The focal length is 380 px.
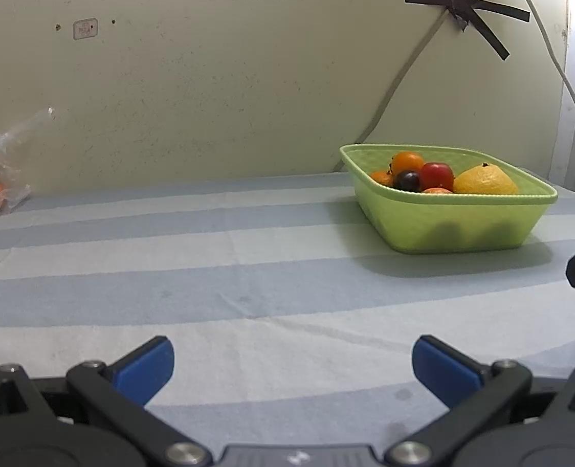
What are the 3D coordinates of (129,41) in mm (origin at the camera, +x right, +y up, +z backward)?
(-196, 239, -400)

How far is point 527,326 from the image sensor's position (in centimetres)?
19.8

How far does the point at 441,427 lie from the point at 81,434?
0.07m

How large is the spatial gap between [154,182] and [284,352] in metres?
0.36

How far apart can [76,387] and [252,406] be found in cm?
9.8

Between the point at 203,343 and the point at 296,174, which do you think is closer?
the point at 203,343

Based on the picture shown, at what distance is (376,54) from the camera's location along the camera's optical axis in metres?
0.46

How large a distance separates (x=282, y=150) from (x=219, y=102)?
10.6cm

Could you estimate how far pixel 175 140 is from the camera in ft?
1.54

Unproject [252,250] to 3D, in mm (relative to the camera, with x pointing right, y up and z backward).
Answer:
(-26, -13, -292)

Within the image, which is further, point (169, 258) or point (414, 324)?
point (169, 258)

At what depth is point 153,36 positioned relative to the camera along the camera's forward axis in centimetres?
40.4

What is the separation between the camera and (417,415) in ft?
0.50

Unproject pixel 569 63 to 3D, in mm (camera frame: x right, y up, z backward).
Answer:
(495, 311, -488)

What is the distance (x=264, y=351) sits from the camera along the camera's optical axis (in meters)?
0.19

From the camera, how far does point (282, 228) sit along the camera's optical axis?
1.080ft

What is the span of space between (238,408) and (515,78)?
62.0cm

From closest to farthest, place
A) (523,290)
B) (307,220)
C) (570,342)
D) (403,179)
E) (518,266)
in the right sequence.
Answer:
1. (570,342)
2. (523,290)
3. (518,266)
4. (403,179)
5. (307,220)

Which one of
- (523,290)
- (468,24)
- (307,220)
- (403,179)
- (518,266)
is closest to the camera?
(523,290)

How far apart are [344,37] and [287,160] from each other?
18.3cm

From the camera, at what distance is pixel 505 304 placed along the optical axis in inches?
8.65

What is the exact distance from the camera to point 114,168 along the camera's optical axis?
0.47 m
